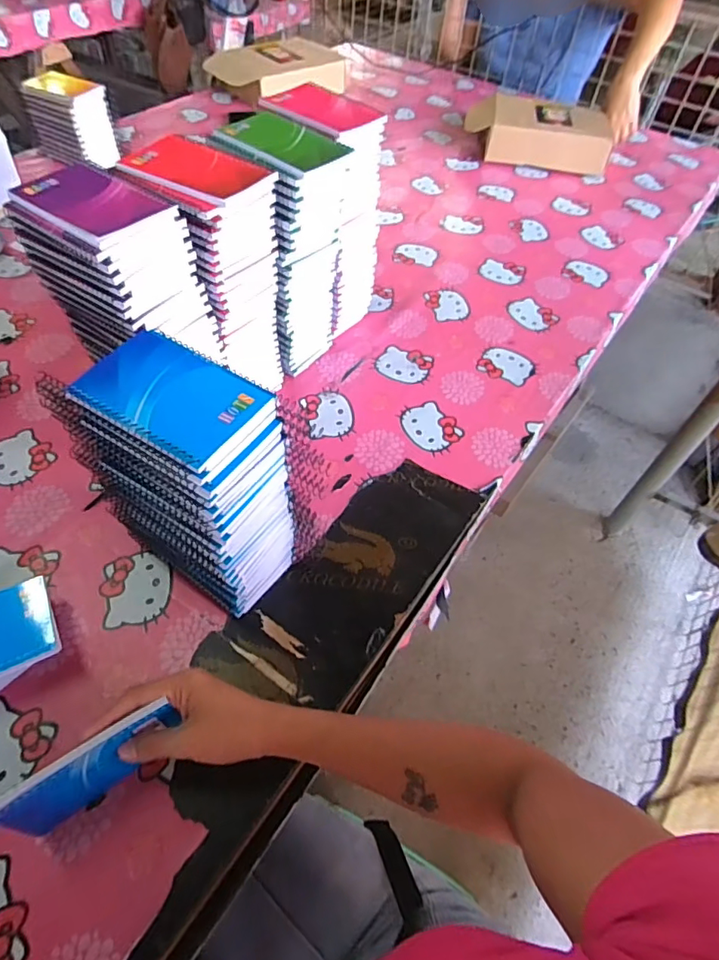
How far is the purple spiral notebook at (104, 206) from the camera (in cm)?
45.0
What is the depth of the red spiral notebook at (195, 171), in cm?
48.8
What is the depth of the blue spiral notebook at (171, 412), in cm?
38.0
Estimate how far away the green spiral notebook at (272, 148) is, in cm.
54.0
